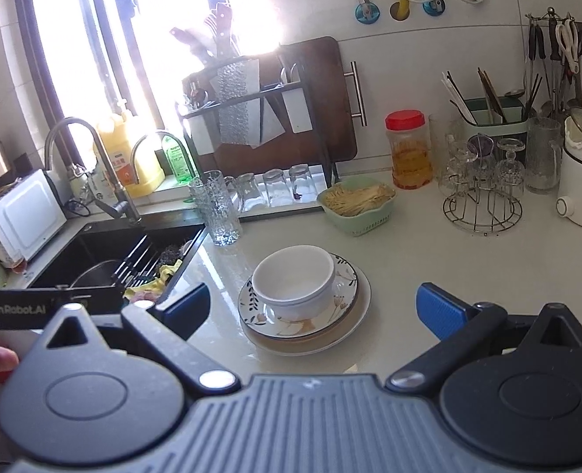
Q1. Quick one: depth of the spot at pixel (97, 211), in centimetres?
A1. 115.3 cm

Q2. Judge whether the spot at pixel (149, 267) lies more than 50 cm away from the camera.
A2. yes

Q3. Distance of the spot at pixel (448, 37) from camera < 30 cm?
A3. no

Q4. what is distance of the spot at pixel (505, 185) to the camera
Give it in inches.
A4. 21.1 in

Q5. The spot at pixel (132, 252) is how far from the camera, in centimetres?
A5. 84.8 cm

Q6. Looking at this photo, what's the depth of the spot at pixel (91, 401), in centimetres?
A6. 4.5 cm

